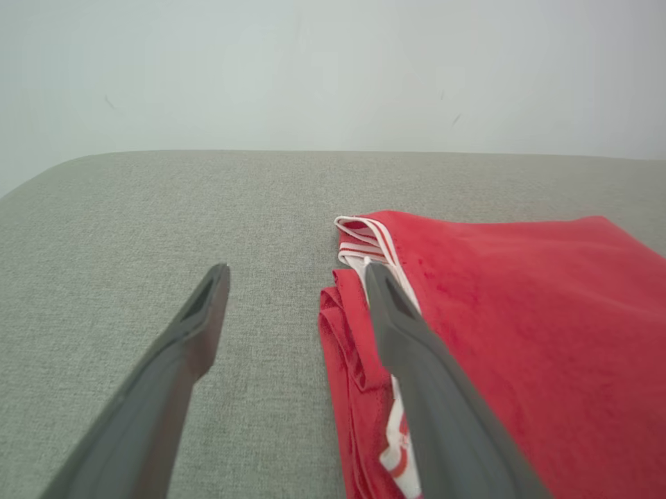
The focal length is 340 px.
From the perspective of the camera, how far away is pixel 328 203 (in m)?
0.30

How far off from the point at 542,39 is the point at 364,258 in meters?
0.54

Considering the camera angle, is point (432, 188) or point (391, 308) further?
point (432, 188)

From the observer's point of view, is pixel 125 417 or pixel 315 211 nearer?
pixel 125 417

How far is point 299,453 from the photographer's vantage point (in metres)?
0.14

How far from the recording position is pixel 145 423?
5.6cm

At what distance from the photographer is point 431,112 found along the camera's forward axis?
0.59 m

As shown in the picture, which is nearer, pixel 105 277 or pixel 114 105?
pixel 105 277

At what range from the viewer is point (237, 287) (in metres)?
0.21

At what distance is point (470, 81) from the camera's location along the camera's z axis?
0.57 m

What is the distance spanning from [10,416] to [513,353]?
25.4cm

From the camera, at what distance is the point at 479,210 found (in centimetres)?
30.3

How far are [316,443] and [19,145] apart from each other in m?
0.76

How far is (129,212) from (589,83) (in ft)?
2.29

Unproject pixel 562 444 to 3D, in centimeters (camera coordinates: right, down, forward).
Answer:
(9.5, 8.1, 14.1)

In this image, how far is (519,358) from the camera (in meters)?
0.17

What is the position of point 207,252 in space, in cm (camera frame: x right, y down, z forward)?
(-9.1, 0.2, 23.7)
